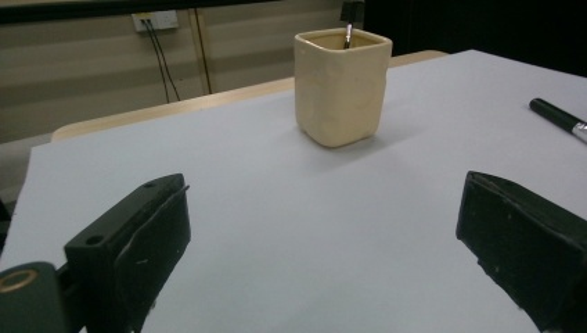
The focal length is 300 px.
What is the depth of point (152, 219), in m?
0.071
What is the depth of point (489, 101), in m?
0.433
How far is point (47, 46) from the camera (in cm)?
109.0
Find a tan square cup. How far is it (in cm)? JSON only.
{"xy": [339, 72], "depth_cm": 27.9}
